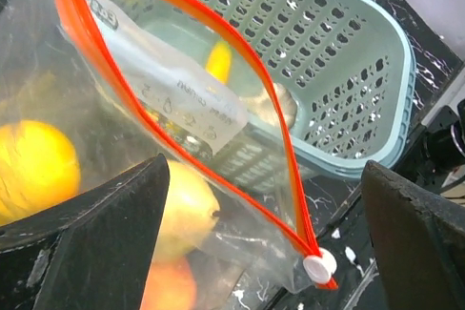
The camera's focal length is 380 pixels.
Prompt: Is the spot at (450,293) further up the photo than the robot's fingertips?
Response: Nope.

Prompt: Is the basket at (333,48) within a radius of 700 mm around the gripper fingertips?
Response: yep

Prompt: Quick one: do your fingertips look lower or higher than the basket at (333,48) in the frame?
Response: The fingertips are lower in the frame.

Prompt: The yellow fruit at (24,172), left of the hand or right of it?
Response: From what I can see, left.

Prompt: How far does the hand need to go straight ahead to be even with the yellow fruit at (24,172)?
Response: Approximately 53 mm.

